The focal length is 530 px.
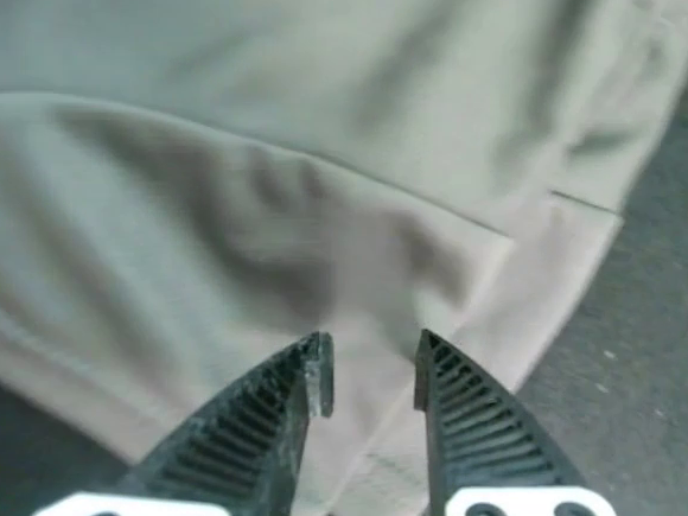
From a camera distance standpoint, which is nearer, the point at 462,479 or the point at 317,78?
the point at 462,479

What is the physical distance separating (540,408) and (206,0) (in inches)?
5.70

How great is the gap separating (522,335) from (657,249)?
49 millimetres

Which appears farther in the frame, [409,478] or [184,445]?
[409,478]

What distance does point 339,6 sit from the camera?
143mm

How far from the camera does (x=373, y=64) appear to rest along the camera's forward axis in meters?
0.145

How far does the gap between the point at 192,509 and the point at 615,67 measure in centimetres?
14.9

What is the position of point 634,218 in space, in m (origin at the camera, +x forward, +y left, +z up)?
(0.151, -0.084, 0.011)

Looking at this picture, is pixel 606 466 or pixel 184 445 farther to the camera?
pixel 606 466

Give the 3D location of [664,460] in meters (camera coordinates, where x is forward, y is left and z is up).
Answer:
(0.161, -0.100, -0.063)

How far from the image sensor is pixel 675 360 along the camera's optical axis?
0.157 metres

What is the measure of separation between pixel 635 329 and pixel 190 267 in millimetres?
128

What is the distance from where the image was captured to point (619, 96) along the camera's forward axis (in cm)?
14.9

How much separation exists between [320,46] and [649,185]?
10.1cm

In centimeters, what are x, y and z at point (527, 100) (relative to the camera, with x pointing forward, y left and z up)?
(14.6, -5.1, 4.4)

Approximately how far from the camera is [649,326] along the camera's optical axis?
155 mm

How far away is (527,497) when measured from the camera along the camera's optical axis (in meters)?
0.077

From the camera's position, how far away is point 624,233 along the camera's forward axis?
0.152 meters

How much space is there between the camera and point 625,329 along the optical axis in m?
0.155

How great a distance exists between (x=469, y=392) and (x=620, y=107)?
0.099m

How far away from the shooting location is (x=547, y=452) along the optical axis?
3.47 inches
